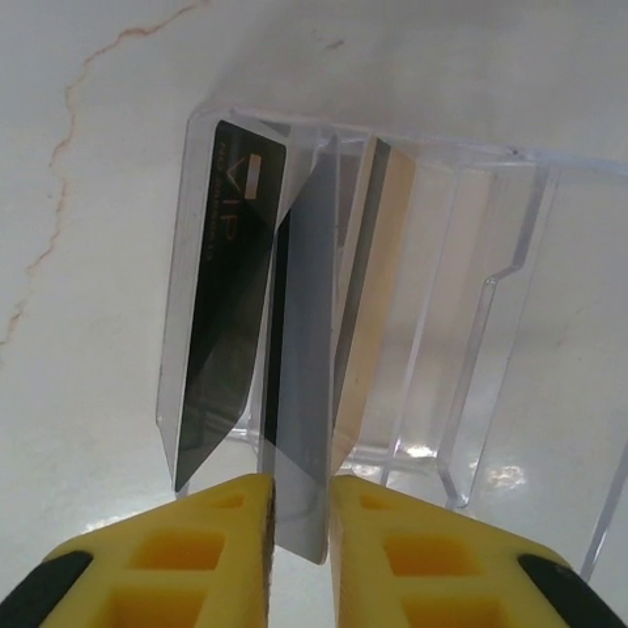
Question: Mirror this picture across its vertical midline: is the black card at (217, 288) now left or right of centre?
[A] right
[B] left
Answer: A

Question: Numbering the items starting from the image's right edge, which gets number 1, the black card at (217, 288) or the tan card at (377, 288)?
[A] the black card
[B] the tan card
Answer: B

